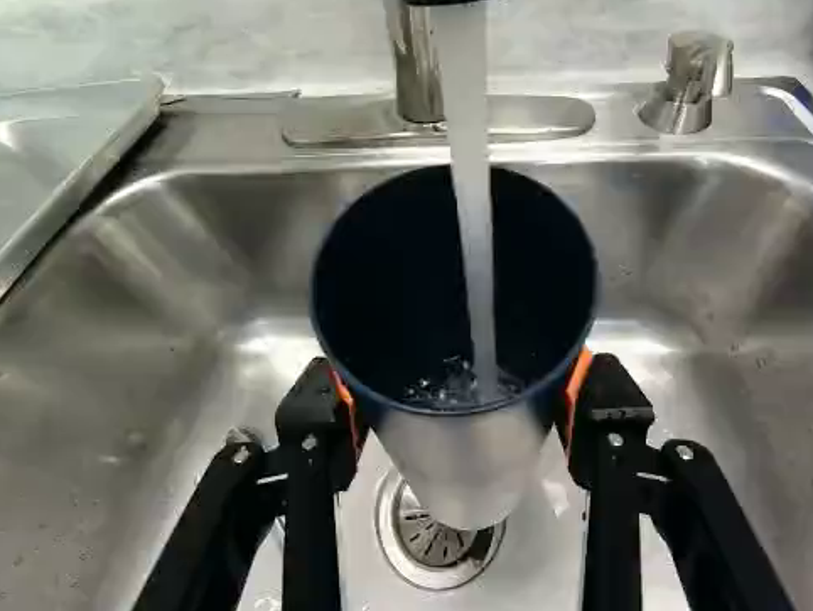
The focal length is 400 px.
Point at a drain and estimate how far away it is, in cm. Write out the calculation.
Location: (434, 554)
Opposite edges: (376, 514), (485, 567)
Size in the image = √((485 - 376)² + (567 - 514)²) = 121 px
Real size ≈ 10.2 cm
Depth = focal length · real size / size in the image = 400 · 10.2 / 121 = 33.7 cm
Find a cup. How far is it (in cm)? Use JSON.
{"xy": [388, 284], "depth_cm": 14.6}
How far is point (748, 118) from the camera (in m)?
0.32
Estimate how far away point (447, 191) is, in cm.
13.4
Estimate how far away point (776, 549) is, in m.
0.29
